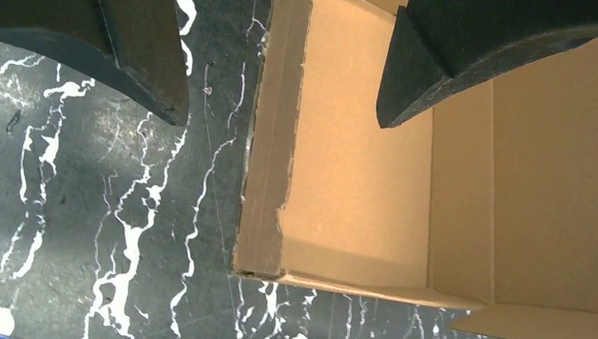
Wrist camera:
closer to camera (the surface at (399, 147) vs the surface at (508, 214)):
the surface at (508, 214)
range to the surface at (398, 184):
36.3 centimetres
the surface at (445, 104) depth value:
38.7 centimetres
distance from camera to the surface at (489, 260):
31.4 centimetres
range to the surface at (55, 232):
22.3 centimetres
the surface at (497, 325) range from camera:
26.4 centimetres
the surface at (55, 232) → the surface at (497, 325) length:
27.0 centimetres
